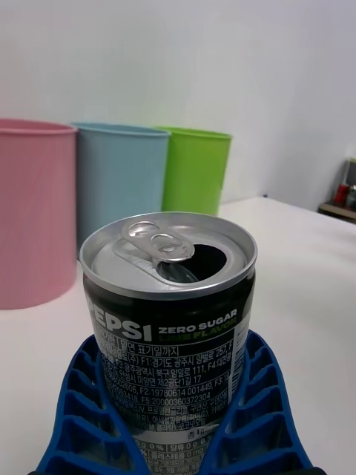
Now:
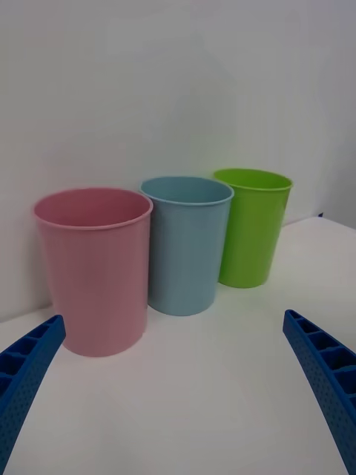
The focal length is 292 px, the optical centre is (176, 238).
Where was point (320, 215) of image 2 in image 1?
[265, 196]
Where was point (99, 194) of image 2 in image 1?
[18, 127]
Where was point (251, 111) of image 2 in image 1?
[191, 70]
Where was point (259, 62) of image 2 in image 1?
[198, 18]
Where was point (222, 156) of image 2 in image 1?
[163, 113]
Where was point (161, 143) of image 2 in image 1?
[94, 85]
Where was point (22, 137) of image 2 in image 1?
out of view
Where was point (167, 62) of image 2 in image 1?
out of view
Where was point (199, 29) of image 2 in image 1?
out of view
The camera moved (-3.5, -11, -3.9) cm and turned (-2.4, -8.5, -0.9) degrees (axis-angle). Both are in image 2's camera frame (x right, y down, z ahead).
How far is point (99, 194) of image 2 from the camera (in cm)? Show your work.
Match in image 1: (18, 127)
Lens distortion: small
Corrected for the turn = (18, 127) rotated by (2.4, 8.5, 0.9) degrees = (70, 118)
Parallax in y = 118 - 194 = -76 px
Pixels from centre = 118 - 238 = -120 px
Depth = (focal length * move down - pixels from centre * move ahead) / parallax = (292 * (-11) - (-120) * (-3.9)) / (-76) = (-3212 - 468) / (-76) = -3680 / (-76) = 48.4 cm
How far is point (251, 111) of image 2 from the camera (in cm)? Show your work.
Match in image 1: (191, 70)
Lens distortion: small
Corrected for the turn = (191, 70) rotated by (2.4, 8.5, 0.9) degrees = (239, 50)
Parallax in y = 50 - 111 = -61 px
Pixels from centre = 50 - 238 = -188 px
Depth = (focal length * move down - pixels from centre * move ahead) / parallax = (292 * (-11) - (-188) * (-3.9)) / (-61) = (-3212 - 733.2) / (-61) = -3945.2 / (-61) = 64.7 cm
